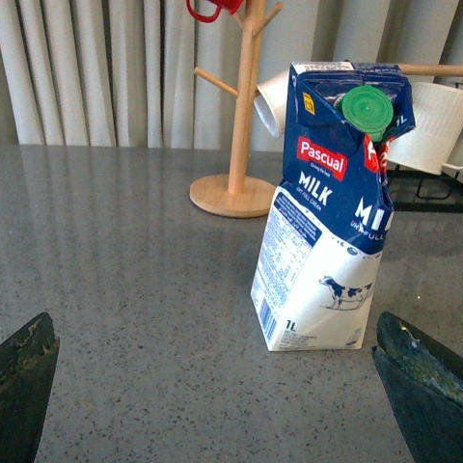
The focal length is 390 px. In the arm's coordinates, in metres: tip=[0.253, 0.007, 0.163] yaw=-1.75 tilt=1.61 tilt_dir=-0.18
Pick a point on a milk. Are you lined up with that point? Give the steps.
Milk: pixel (331, 208)
Where the gripper would land if lowered vertically: below the picture
Gap right in the picture ≈ 0.091 m
Gap up in the picture ≈ 0.143 m
Picture right, in the arm's axes = (cos(yaw), sin(yaw)) = (cos(-1.75), sin(-1.75)) = (-0.178, -0.984)
Picture up, in the arm's axes = (-sin(yaw), cos(yaw)) = (0.984, -0.178)
Move = gap right × picture right + gap up × picture up = 0.091 × (-0.178, -0.984) + 0.143 × (0.984, -0.178) = (0.125, -0.115) m
Target = tip + move = (0.253, 0.007) + (0.125, -0.115) = (0.378, -0.108) m
Distance to move = √(0.125² + (-0.115)²) = 0.170 m
Lined up (within 0.02 m)? 0.170 ≥ 0.02, so no
